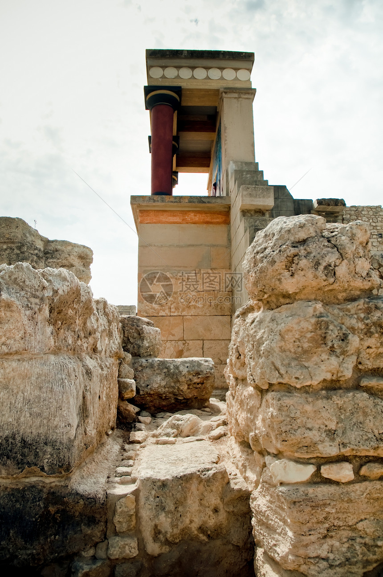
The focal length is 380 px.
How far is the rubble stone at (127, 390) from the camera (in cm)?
261.9
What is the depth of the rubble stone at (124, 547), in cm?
147.8
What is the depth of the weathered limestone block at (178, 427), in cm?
231.6
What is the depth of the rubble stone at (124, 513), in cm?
152.3
